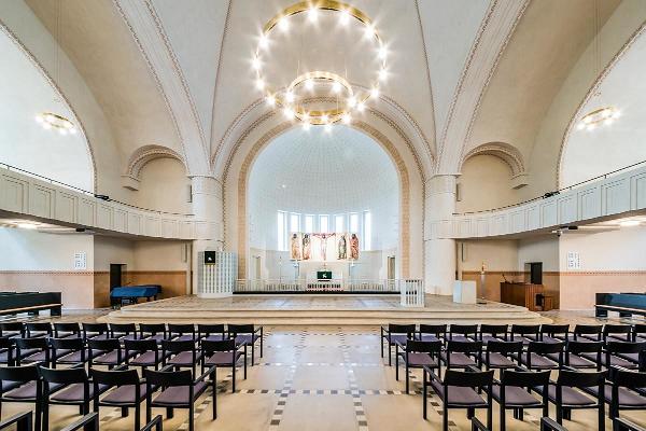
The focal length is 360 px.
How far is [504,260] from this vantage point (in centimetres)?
1645

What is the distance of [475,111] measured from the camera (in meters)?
14.0

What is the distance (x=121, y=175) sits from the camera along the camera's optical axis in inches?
626

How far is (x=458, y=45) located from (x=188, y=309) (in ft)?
40.7

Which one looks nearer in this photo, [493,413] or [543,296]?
[493,413]

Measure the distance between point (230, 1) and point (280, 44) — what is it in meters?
2.45

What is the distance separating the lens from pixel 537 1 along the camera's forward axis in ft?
34.4

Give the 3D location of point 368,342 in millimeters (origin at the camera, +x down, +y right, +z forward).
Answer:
(2949, 1067, 8344)

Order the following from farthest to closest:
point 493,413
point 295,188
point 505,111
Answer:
1. point 295,188
2. point 505,111
3. point 493,413

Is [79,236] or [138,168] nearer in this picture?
[79,236]

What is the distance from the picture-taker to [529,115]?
14.5 m

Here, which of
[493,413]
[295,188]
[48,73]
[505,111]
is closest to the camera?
[493,413]

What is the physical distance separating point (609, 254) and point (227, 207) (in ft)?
52.4

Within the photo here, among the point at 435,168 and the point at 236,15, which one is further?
the point at 435,168

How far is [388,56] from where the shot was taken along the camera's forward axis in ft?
45.2

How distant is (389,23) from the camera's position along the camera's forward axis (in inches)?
497

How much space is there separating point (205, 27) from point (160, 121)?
4.63m

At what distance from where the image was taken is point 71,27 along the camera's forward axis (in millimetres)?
11469

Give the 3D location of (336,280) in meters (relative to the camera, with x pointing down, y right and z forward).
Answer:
(3.14, 0.65, 17.27)

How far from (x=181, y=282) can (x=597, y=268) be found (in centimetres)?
1719

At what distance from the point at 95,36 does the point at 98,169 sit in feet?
16.4

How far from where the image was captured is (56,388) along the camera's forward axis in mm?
4148

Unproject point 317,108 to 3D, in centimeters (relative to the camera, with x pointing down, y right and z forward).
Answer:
(-522, -29, 1745)
